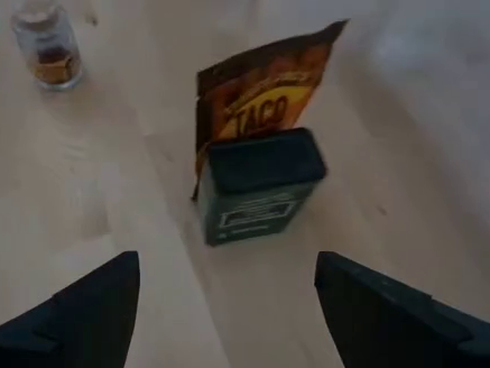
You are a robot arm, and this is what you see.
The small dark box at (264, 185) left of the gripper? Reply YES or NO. NO.
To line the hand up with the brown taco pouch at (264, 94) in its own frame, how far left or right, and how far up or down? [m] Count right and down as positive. (0.024, -0.043)
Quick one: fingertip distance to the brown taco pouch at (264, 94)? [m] 0.104
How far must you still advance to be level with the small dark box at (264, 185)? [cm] 7.2
